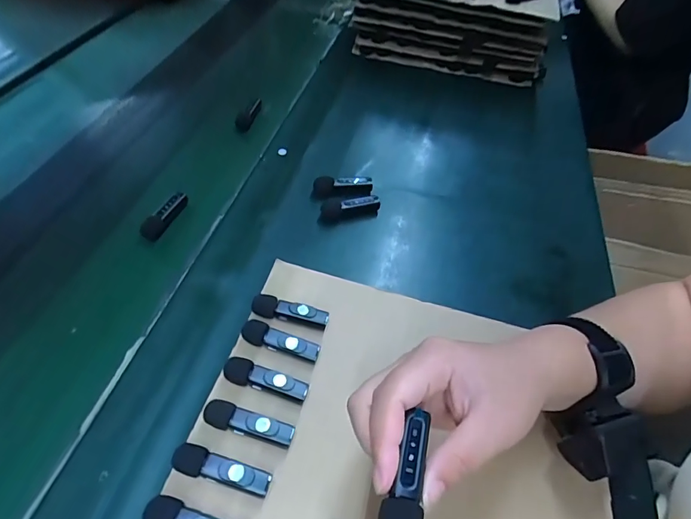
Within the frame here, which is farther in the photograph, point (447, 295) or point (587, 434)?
point (447, 295)

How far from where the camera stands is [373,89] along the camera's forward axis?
2.349 feet

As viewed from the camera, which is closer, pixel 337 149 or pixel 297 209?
pixel 297 209

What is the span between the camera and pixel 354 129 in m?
0.615

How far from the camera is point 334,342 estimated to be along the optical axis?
0.355 m

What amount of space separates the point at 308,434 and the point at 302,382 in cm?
3.8

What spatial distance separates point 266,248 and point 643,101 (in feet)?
2.463

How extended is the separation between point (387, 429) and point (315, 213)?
0.295 metres

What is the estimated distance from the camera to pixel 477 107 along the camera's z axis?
65.9cm

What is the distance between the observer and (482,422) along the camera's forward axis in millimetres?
222

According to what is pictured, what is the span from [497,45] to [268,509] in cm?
65.0

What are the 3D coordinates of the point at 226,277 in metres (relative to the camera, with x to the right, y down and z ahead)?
(-0.110, 0.016, 0.396)

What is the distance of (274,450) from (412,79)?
2.017ft

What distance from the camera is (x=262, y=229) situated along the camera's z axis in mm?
449

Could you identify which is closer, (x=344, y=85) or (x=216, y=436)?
(x=216, y=436)

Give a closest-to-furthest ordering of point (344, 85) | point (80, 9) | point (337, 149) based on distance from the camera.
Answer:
point (337, 149)
point (344, 85)
point (80, 9)

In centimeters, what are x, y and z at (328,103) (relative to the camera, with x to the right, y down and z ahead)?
(-2.6, -23.9, 65.2)

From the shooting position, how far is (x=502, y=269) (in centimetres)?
44.0

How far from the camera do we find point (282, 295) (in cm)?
36.9

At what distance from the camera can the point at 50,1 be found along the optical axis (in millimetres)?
855

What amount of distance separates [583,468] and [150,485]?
288 mm

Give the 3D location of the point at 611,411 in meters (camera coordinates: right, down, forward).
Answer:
(0.180, 0.103, 0.289)

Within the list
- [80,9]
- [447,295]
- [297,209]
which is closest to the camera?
[447,295]
